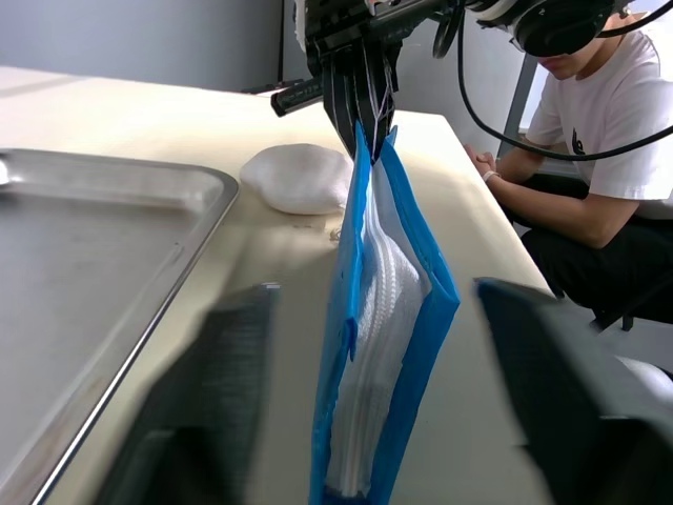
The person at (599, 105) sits 846 millimetres from the camera.
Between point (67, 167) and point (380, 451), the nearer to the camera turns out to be point (380, 451).
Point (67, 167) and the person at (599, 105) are 949 millimetres apart.
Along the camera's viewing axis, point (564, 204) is 854 millimetres out.
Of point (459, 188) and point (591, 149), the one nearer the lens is point (459, 188).
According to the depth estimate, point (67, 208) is 289 millimetres from the camera.
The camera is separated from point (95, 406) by 130 millimetres.
